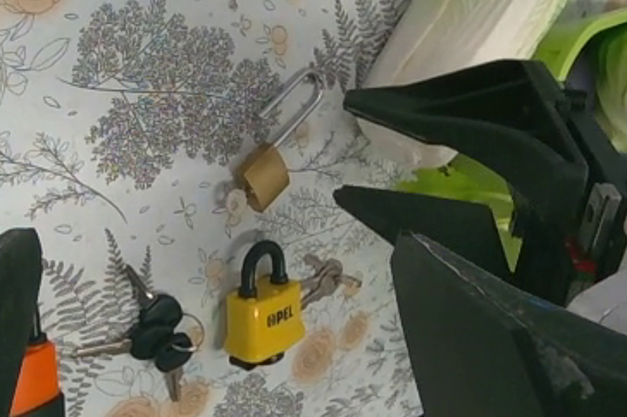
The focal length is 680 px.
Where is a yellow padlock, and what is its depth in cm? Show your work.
Location: (264, 309)
Opposite edges: (264, 240), (264, 364)
Apparent size = 364 - 240 = 124 px
Physical size ≈ 6.8 cm
Depth = focal length · physical size / apparent size = 680 · 6.8 / 124 = 37.3 cm
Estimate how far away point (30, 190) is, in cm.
29.3
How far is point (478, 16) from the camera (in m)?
0.380
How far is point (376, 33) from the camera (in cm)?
41.5
